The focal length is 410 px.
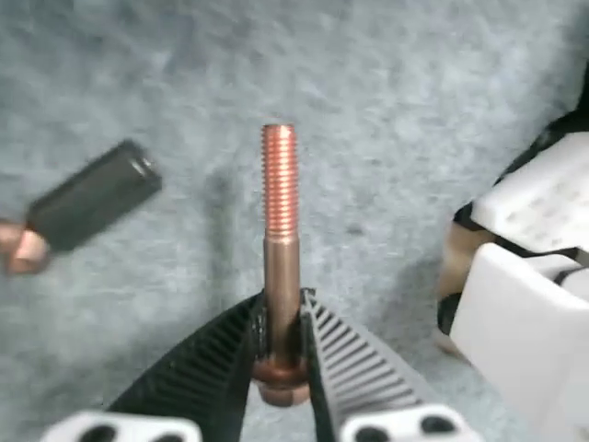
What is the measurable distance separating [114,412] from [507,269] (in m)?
0.130

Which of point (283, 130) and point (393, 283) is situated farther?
point (393, 283)

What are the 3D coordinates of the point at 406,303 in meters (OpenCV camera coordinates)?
(0.048, 0.035, 0.180)

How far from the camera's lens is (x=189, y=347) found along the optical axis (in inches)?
3.86

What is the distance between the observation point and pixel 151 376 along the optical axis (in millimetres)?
88

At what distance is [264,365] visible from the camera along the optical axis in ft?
0.381

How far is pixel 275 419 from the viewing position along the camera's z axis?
0.194 meters

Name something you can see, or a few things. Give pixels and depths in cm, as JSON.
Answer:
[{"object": "bolt", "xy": [278, 211], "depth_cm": 10.8}]

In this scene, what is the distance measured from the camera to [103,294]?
148mm

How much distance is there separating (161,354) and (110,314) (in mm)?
26

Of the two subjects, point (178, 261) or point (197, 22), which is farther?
point (178, 261)

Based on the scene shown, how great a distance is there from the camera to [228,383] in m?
0.086

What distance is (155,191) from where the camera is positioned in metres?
0.128

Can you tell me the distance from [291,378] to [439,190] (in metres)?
0.090

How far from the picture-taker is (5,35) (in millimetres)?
109

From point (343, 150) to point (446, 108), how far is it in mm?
40

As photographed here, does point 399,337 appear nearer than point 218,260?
No

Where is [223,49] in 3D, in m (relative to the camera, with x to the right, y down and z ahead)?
(-0.021, -0.050, 0.121)
